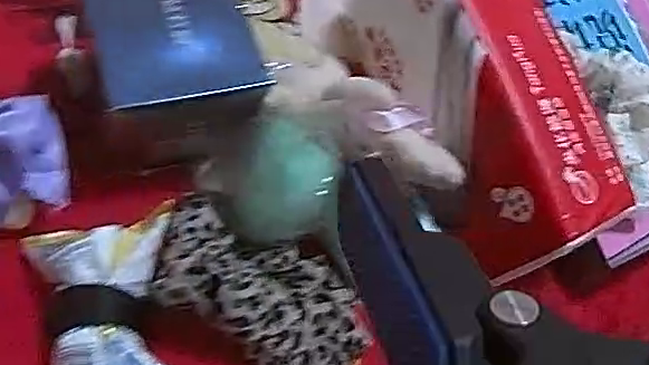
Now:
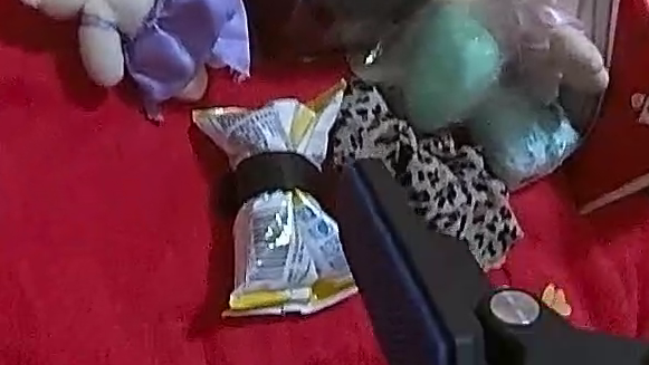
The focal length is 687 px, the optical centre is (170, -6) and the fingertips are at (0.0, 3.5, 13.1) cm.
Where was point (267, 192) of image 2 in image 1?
[76, 328]
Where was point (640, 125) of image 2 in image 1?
[504, 220]
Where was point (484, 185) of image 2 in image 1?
[327, 296]
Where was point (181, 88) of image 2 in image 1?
[1, 222]
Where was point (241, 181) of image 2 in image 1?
[56, 313]
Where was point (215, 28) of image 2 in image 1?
[22, 165]
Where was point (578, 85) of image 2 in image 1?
[429, 184]
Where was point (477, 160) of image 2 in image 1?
[317, 271]
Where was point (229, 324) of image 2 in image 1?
out of view
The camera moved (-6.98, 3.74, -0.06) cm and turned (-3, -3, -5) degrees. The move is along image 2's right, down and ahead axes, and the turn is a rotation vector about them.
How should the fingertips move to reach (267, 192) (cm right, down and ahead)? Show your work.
Match in image 1: (76, 328)
Lens distortion: too large to triangulate
Estimated depth ≈ 24.9 cm
Right of the camera ≈ 3.6 cm
Down from the camera ≈ 7.5 cm
From the fingertips = (right, down, depth) - fingertips = (3.6, 7.5, 24.9) - (0.0, 3.5, 13.1) = (3.6, 4.0, 11.8) cm
Would the fingertips close on that exact spot? no
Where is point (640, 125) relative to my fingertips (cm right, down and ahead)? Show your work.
Match in image 1: (504, 220)
Lens distortion: too large to triangulate
Estimated depth ≈ 26.7 cm
Right of the camera ≈ 22.4 cm
Down from the camera ≈ 6.3 cm
From the fingertips = (right, down, depth) - fingertips = (22.4, 6.3, 26.7) - (0.0, 3.5, 13.1) = (22.4, 2.8, 13.6) cm
Would the fingertips close on that exact spot? no
